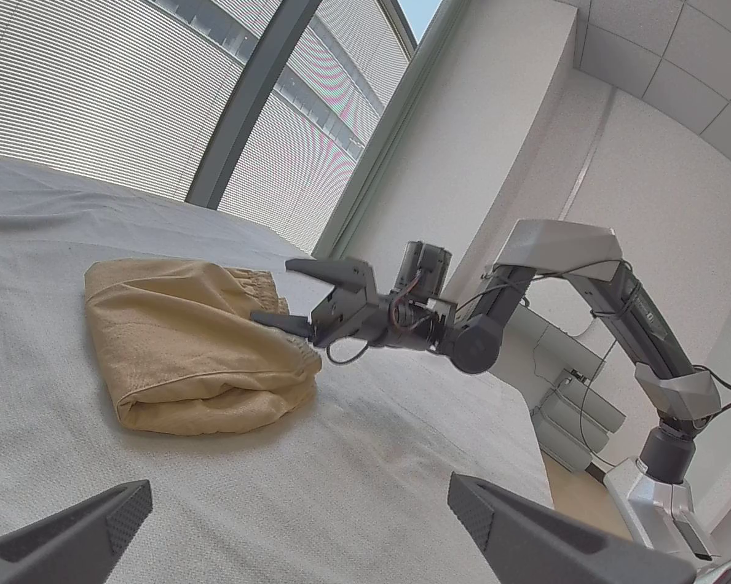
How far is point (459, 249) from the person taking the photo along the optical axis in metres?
2.066

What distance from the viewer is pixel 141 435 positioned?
16.9cm

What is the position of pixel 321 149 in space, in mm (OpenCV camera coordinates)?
(-228, -836, 1787)

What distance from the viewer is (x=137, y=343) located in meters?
0.201

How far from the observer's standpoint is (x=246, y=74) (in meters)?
1.230

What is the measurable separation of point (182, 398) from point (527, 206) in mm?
2915

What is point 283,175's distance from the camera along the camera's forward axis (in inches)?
64.83

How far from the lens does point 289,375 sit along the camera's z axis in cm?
30.3

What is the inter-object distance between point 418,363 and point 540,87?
2237 millimetres

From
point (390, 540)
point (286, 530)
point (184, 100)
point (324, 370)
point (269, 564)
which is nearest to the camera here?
point (269, 564)

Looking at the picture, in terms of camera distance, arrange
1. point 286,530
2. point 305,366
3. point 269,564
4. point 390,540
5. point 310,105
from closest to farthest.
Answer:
point 269,564, point 286,530, point 390,540, point 305,366, point 310,105

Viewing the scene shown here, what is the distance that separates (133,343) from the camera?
0.199m

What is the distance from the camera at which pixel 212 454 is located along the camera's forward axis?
0.197 m

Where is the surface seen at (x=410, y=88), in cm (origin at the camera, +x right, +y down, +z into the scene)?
(34.7, -135.9, 198.9)

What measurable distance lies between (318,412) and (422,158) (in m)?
2.100

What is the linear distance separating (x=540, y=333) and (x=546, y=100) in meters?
1.651

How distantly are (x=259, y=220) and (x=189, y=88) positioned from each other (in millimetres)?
770

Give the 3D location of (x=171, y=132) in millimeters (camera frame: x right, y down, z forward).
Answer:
(-758, -682, 1084)

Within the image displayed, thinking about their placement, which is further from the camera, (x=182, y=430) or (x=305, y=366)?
(x=305, y=366)

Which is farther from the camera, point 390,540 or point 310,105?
point 310,105

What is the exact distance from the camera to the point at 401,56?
194.9cm

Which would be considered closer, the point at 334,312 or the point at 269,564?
the point at 269,564

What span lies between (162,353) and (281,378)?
11.7cm
